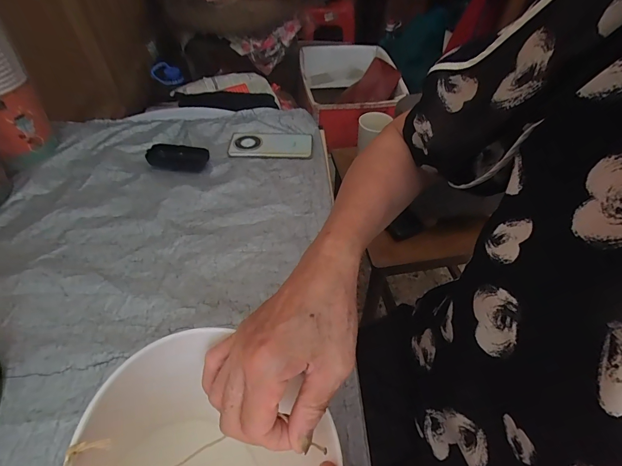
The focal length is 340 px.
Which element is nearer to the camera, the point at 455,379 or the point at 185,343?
the point at 185,343

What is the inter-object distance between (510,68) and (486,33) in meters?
1.632

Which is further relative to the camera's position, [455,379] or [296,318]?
[455,379]

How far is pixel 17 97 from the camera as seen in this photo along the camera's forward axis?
565 mm

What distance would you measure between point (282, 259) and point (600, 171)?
0.371 m

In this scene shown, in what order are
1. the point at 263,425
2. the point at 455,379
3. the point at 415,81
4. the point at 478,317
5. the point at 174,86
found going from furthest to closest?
the point at 415,81 > the point at 174,86 > the point at 455,379 > the point at 478,317 > the point at 263,425

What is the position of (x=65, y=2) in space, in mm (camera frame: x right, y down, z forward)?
(-610, -575, 855)

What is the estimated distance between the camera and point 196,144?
0.677 m

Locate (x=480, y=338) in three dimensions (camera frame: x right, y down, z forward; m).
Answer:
(0.133, 0.083, 0.270)

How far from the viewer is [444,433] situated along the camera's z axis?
346mm

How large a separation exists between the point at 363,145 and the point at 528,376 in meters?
0.740

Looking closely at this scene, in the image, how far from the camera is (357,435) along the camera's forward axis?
13.56 inches

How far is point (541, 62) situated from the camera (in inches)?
9.00

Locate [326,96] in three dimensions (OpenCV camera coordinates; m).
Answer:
(0.077, -0.654, 1.650)

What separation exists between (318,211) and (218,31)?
3.241 feet

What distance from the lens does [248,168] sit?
2.078ft

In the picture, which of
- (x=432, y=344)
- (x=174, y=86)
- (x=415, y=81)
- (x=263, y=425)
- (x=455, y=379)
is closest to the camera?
(x=263, y=425)

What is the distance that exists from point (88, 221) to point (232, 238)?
230 millimetres

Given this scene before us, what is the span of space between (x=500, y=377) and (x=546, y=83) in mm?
210

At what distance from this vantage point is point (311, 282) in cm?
23.1

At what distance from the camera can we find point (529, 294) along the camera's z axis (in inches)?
8.85

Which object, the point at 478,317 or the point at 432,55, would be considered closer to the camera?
the point at 478,317

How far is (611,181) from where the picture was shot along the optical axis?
0.637 ft
